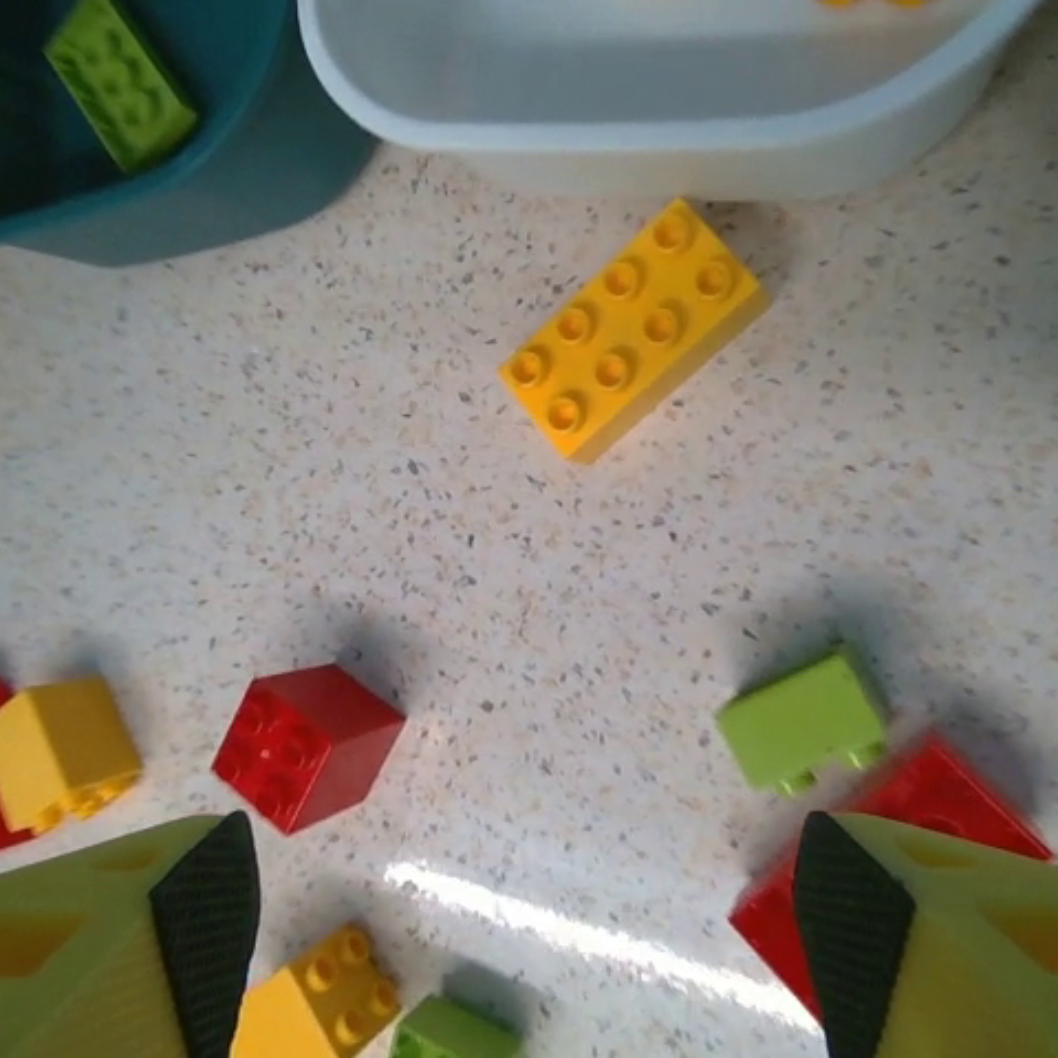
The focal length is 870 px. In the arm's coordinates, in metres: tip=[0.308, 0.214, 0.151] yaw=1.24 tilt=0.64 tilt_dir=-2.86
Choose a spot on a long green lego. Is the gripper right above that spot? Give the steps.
Long green lego: at (814, 717)
Spot straight below the gripper: (718, 714)
Gap right in the picture ≈ 0.021 m
Gap up in the picture ≈ 0.001 m
Picture right, in the arm's axes = (cos(yaw), sin(yaw)) = (cos(1.24), sin(1.24)) = (0.325, 0.946)
Picture up, in the arm's axes = (-sin(yaw), cos(yaw)) = (-0.946, 0.325)
Move = gap right × picture right + gap up × picture up = 0.021 × (0.325, 0.946) + 0.001 × (-0.946, 0.325) = (0.006, 0.020) m
Target = tip + move = (0.308, 0.214) + (0.006, 0.020) = (0.314, 0.234) m
Distance to move = √(0.006² + 0.020²) = 0.021 m
Lined up (within 0.02 m)? 0.021 ≥ 0.02, so no
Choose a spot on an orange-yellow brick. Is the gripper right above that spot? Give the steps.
Orange-yellow brick: at (677, 296)
Spot straight below the gripper: (718, 714)
Gap right in the picture ≈ -0.009 m
Gap up in the picture ≈ 0.100 m
Picture right, in the arm's axes = (cos(yaw), sin(yaw)) = (cos(1.24), sin(1.24)) = (0.325, 0.946)
Picture up, in the arm's axes = (-sin(yaw), cos(yaw)) = (-0.946, 0.325)
Move = gap right × picture right + gap up × picture up = -0.009 × (0.325, 0.946) + 0.100 × (-0.946, 0.325) = (-0.098, 0.024) m
Target = tip + move = (0.308, 0.214) + (-0.098, 0.024) = (0.210, 0.238) m
Distance to move = √((-0.098)² + 0.024²) = 0.101 m
Lined up (within 0.02 m)? 0.101 ≥ 0.02, so no
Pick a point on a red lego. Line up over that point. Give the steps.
Red lego: at (311, 737)
Spot straight below the gripper: (718, 714)
Gap right in the picture ≈ -0.106 m
Gap up in the picture ≈ -0.010 m
Picture right, in the arm's axes = (cos(yaw), sin(yaw)) = (cos(1.24), sin(1.24)) = (0.325, 0.946)
Picture up, in the arm's axes = (-sin(yaw), cos(yaw)) = (-0.946, 0.325)
Move = gap right × picture right + gap up × picture up = -0.106 × (0.325, 0.946) + (-0.010) × (-0.946, 0.325) = (-0.025, -0.104) m
Target = tip + move = (0.308, 0.214) + (-0.025, -0.104) = (0.283, 0.110) m
Distance to move = √((-0.025)² + (-0.104)²) = 0.107 m
Lined up to begin with (within 0.02 m)? 0.107 ≥ 0.02, so no
